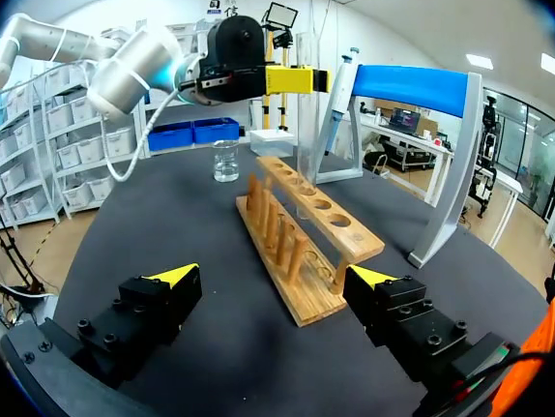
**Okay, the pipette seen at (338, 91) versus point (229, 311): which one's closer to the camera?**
The nearer one is point (229, 311).

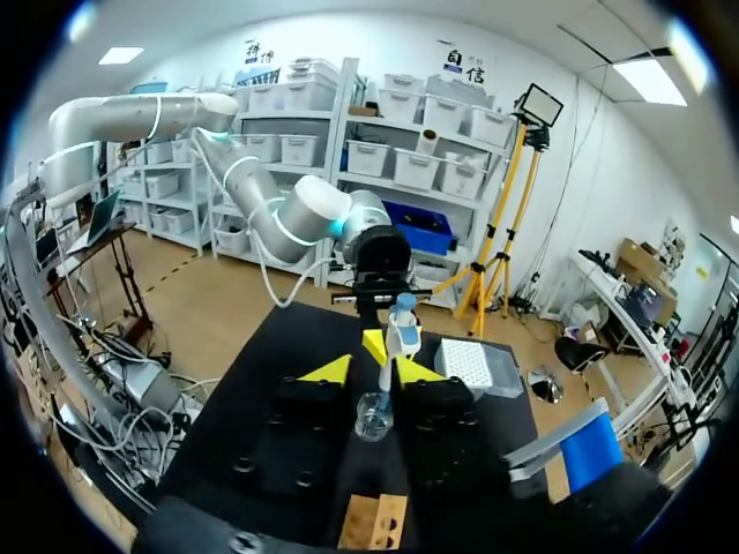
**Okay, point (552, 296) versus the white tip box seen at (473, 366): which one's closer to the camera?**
The nearer one is the white tip box seen at (473, 366).

